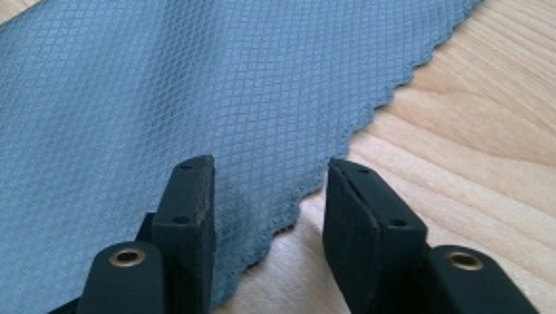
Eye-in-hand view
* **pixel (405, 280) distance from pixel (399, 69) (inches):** 3.8
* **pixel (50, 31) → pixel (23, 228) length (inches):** 2.9
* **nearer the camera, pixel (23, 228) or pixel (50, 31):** pixel (23, 228)
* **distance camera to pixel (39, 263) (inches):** 3.7
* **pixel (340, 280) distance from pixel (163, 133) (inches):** 2.7
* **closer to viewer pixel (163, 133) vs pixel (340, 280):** pixel (340, 280)
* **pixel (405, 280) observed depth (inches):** 2.8
